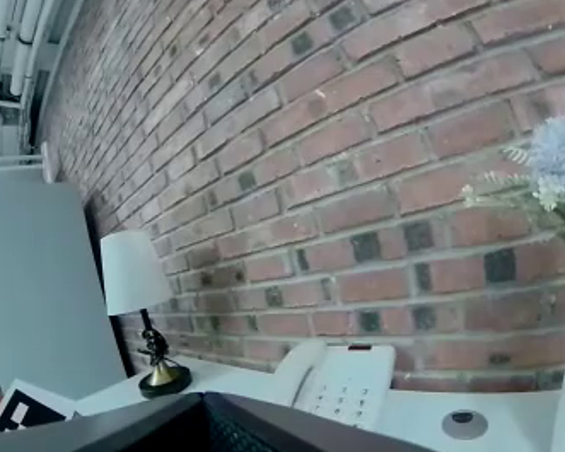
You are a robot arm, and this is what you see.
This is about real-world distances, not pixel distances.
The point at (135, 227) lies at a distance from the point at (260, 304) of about 21 inches.
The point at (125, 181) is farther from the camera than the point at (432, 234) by 16 inches.
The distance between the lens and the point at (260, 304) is 20 inches.
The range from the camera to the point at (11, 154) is 61 inches.
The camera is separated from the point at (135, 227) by 30 inches.
